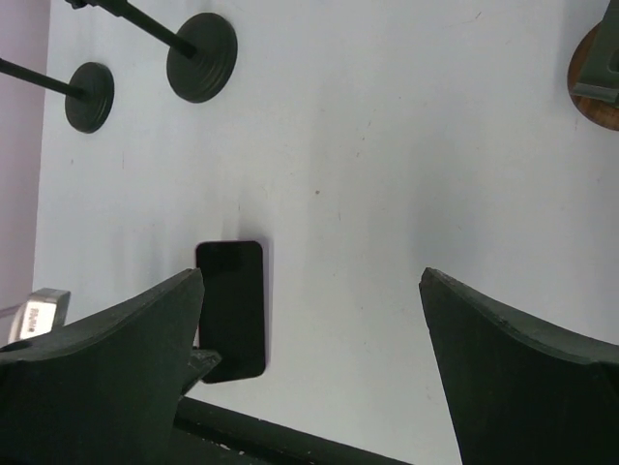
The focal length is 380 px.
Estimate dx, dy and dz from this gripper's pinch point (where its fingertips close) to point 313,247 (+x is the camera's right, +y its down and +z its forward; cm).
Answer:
(0.1, -0.4, 24.2)

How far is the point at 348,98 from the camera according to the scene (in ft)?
1.251

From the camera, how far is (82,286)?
0.592m

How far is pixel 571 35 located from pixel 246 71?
326 mm

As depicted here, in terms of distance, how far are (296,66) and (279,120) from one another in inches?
2.42

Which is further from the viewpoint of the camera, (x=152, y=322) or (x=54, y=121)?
(x=54, y=121)

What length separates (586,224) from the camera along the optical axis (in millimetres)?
278

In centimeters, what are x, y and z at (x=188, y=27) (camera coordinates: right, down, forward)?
(-16.1, -26.6, 48.0)

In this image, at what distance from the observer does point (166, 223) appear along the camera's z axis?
0.504m

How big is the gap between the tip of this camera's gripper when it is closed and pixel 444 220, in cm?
21.5

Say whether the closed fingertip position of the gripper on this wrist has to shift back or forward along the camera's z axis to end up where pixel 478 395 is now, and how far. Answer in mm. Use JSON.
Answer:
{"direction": "back", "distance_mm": 51}

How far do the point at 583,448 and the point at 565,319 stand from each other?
26.1 centimetres

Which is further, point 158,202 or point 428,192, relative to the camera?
point 158,202

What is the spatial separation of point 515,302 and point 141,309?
0.288m

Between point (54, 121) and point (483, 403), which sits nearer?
point (483, 403)

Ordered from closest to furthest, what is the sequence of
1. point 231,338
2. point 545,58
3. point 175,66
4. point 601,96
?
point 601,96 → point 545,58 → point 231,338 → point 175,66

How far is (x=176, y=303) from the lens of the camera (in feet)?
0.399

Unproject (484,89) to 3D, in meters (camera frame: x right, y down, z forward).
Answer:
(0.144, -0.124, 0.318)

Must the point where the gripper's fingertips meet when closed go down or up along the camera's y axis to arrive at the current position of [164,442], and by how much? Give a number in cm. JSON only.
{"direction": "down", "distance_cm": 4.6}

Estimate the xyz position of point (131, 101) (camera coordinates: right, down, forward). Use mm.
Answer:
(-272, -199, 557)

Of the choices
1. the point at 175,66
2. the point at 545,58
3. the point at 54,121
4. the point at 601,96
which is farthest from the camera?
the point at 54,121

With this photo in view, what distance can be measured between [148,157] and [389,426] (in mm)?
454

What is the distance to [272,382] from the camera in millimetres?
408

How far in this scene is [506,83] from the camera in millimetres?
310

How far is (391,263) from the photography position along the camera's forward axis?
350 mm

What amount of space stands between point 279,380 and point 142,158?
0.360 metres

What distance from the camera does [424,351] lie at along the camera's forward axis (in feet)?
1.087
